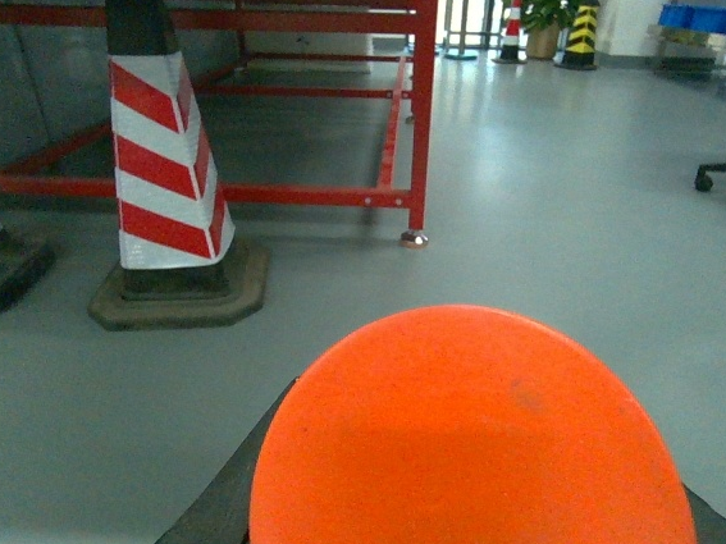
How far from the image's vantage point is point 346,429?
0.067 m

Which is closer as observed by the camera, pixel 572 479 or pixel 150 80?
pixel 572 479

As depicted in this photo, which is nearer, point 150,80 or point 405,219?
point 150,80

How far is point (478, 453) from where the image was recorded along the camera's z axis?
65mm

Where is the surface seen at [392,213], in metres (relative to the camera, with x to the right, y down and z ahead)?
(0.090, -0.184, 1.611)

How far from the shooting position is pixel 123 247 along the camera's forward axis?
107.8cm

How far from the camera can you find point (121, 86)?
96.1 centimetres

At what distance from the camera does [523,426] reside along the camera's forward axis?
0.212 feet

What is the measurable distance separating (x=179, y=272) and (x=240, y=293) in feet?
0.434

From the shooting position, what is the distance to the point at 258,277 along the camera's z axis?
1.211 m

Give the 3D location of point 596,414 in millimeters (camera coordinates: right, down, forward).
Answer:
(30, 18, 64)

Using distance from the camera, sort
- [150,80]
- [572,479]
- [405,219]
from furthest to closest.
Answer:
1. [405,219]
2. [150,80]
3. [572,479]

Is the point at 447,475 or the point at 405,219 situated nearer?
the point at 447,475

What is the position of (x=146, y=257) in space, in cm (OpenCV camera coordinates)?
(-44.9, -2.9, 108.6)

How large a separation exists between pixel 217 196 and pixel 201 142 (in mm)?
119

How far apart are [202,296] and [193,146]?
314 millimetres

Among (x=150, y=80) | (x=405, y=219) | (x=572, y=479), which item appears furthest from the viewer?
(x=405, y=219)

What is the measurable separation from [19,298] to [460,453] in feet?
4.459

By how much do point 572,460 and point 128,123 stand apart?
1077mm

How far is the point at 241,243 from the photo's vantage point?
134.1 centimetres

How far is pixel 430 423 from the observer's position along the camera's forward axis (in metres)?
0.066

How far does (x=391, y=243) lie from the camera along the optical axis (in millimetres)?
1428

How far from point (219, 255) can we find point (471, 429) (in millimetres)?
1102
